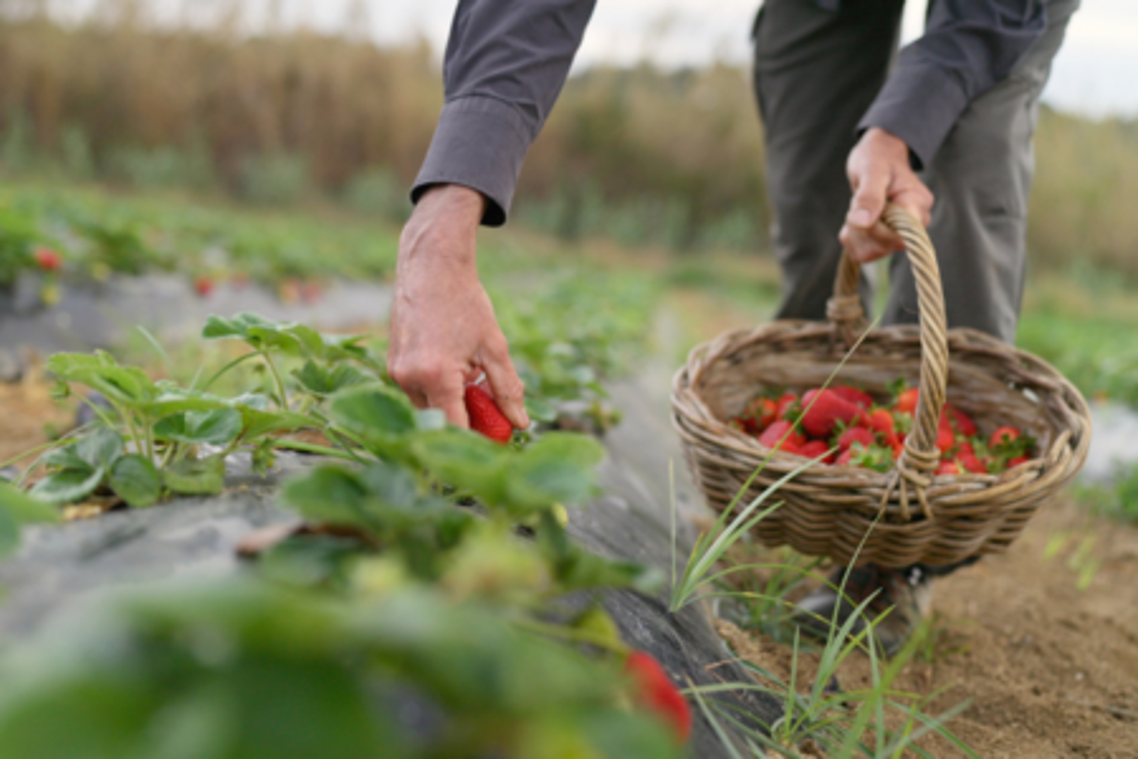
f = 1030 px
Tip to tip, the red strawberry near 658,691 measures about 0.04 meters.
